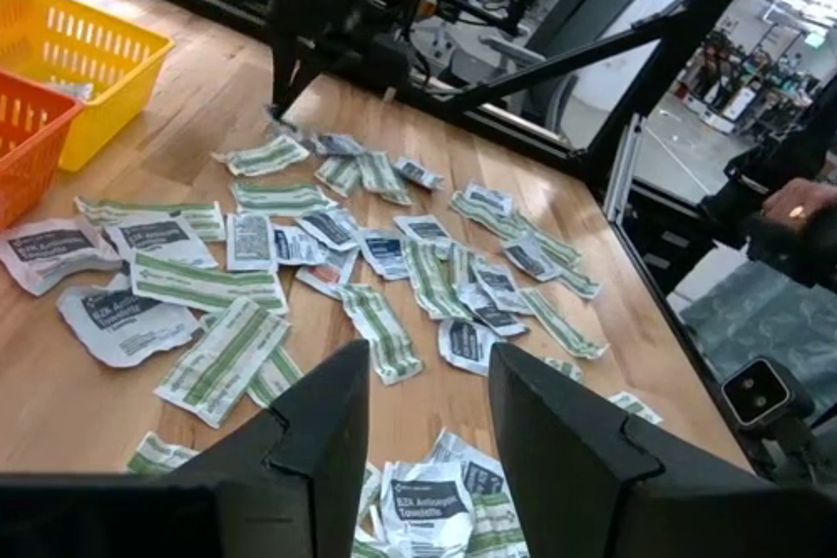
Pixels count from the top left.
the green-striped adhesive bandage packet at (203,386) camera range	0.267 meters
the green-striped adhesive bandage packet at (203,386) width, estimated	0.034 meters
